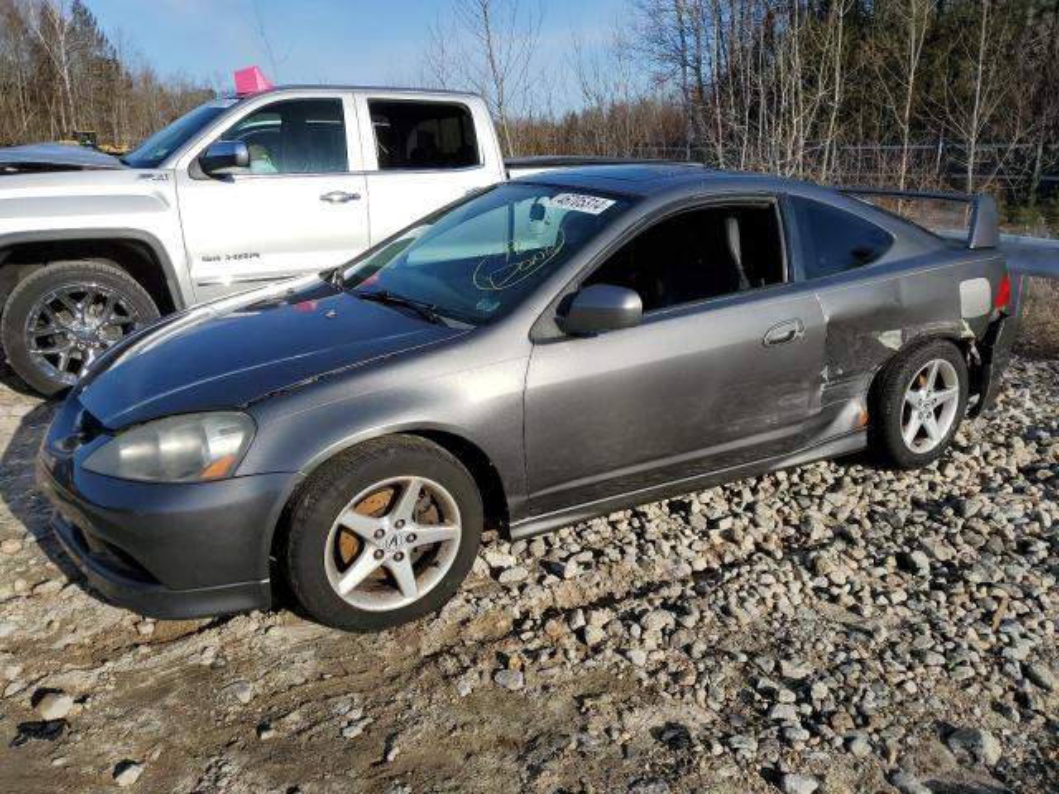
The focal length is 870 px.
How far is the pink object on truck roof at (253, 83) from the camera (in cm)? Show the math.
Edges: (233, 84), (273, 84)
Real span ~ 29.2 cm
Span in the image = 273 - 233 = 40 px
Distance = focal length * real span / span in the image = 870 * 29.2 / 40 = 635.1 cm
